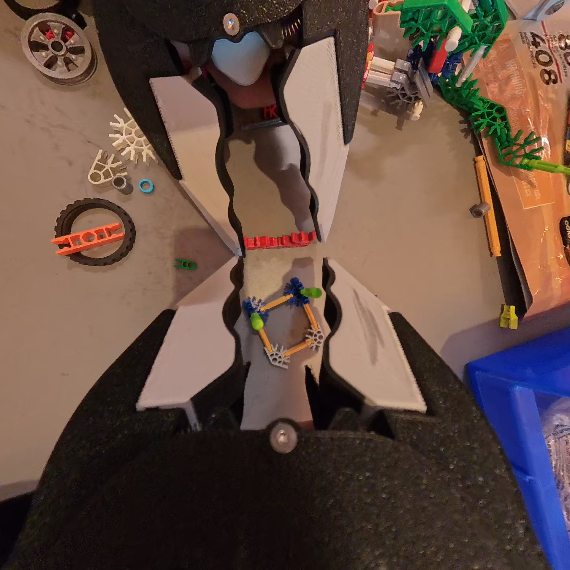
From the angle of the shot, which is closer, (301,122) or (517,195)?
(301,122)

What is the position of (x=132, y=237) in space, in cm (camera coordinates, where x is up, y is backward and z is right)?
(3.2, -16.1, -10.3)

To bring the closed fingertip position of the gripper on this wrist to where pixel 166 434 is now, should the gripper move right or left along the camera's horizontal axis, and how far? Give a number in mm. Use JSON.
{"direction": "left", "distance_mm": 28}

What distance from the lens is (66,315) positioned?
15.8 cm

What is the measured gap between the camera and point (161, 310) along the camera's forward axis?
0.167 metres

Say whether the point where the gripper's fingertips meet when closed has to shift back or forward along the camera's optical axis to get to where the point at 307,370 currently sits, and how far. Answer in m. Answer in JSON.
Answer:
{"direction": "forward", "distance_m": 0.028}

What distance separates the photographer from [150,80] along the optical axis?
0.098 metres

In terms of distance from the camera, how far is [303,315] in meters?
0.183

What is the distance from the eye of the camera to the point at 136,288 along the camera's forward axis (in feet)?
0.542

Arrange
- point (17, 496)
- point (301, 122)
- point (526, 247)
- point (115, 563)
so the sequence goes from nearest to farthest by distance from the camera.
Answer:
point (115, 563) < point (301, 122) < point (17, 496) < point (526, 247)

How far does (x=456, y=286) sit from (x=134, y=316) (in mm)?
252

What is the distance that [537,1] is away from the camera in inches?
8.39

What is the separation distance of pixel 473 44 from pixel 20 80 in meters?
0.299

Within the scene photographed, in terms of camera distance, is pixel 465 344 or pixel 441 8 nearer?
pixel 441 8

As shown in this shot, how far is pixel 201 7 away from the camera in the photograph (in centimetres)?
8.2

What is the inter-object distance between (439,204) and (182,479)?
24.1 cm

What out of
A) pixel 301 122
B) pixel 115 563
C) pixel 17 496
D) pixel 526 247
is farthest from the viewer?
pixel 526 247

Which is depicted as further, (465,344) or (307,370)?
(465,344)

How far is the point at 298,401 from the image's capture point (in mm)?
180

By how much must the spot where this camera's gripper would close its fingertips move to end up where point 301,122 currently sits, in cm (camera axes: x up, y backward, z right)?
(6.2, 4.0, 0.7)

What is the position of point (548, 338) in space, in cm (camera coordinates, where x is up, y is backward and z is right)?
(-4.6, -20.3, 22.4)

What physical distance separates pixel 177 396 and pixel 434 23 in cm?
20.9

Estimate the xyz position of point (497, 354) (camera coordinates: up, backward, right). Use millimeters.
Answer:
(-57, -198, 175)

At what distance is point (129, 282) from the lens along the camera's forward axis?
6.48 inches

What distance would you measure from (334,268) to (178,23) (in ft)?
0.364

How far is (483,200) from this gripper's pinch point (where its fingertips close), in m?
0.185

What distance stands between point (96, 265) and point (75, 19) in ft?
0.545
